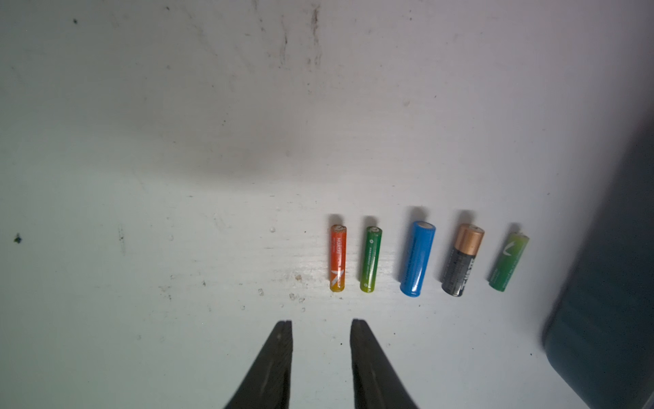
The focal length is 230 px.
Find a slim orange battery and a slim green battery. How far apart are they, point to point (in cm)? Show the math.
Slim orange battery: pixel (337, 258), depth ≈ 14.6 cm
Slim green battery: pixel (370, 259), depth ≈ 15.0 cm
Difference across the image ≈ 2.2 cm
Depth difference = 15.0 − 14.6 = 0.4 cm
Total distance = √(difference across the image² + depth difference²) = √(2.2² + 0.4²) = 2.2 cm
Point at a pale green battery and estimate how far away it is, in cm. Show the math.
Pixel: (508, 262)
Edge pixels: (494, 288), (521, 232)
Apparent size = √((521 − 494)² + (288 − 232)²) = 62 px
Actual size ≈ 4.3 cm
Distance from the camera = focal length × actual size ÷ apparent size = 230 × 4.3 ÷ 62 = 16.0 cm
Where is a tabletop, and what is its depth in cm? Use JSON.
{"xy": [176, 159], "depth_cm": 12.6}
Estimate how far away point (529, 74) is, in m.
0.135
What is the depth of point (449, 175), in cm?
14.8
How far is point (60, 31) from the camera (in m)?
0.104
